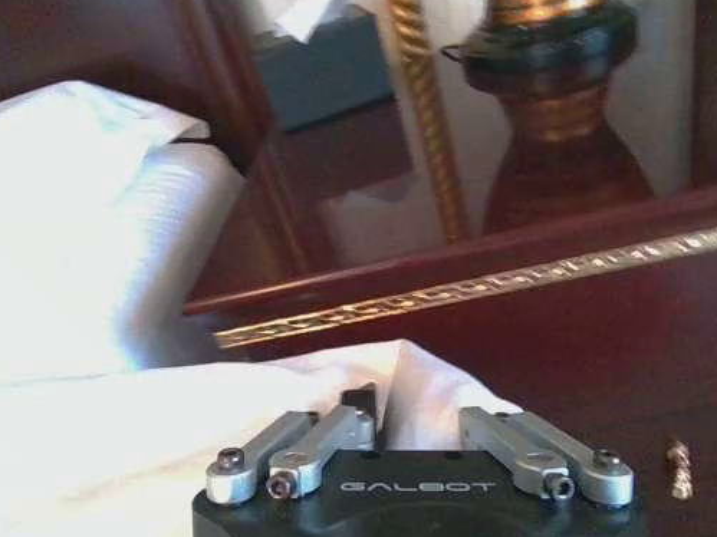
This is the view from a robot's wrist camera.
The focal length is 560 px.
**Question:** What's the camera depth reading for the spot at pixel (x=239, y=325)?
**Answer:** ~376 mm

**Question:** is the spot at pixel (x=7, y=127) nearer to camera compared to the spot at pixel (x=403, y=12)
Yes or no?
**Answer:** Yes

**Question:** Which of the spot at pixel (x=7, y=33) and the spot at pixel (x=403, y=302) is the camera farther from?
**Answer:** The spot at pixel (x=7, y=33)

**Question:** Check whether the spot at pixel (x=450, y=229) lies at a greater depth than the spot at pixel (x=142, y=135). Yes or no?
**Answer:** No

